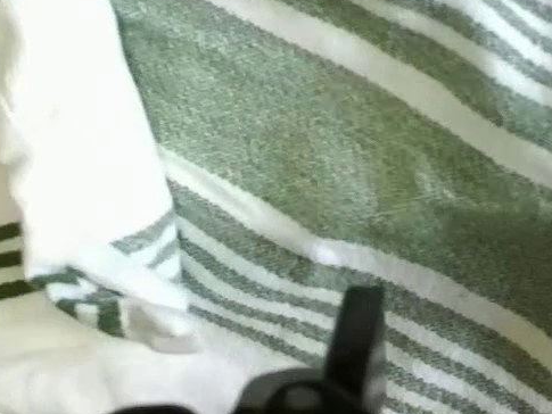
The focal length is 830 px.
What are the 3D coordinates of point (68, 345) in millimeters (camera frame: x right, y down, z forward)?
(-79, 55, 352)

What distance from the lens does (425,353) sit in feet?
0.993

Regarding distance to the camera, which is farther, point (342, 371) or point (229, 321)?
point (229, 321)

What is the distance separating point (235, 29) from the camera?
29.6cm

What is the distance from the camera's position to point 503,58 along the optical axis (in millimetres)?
246

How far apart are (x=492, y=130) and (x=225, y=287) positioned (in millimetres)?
122

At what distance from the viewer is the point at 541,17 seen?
0.840 ft

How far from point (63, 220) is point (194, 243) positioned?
0.065 metres

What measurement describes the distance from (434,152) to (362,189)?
0.030m

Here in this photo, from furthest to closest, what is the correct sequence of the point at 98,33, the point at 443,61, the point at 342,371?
1. the point at 98,33
2. the point at 443,61
3. the point at 342,371

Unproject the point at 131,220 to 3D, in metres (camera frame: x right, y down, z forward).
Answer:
(-0.046, 0.005, 0.290)

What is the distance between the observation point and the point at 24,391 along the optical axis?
1.176 feet

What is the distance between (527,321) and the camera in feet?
0.921

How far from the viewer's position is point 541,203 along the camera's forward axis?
0.251 metres

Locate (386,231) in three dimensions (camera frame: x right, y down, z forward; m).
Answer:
(0.038, 0.008, 0.287)

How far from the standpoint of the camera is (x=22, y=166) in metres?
0.270

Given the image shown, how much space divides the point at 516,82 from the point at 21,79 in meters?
0.152

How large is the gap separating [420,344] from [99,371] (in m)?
0.131

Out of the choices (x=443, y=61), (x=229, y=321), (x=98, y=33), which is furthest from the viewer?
(x=229, y=321)

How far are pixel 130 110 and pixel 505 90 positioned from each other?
12.8 cm

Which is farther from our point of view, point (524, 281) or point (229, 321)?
point (229, 321)

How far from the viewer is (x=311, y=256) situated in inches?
11.92

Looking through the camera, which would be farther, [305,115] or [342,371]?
[305,115]
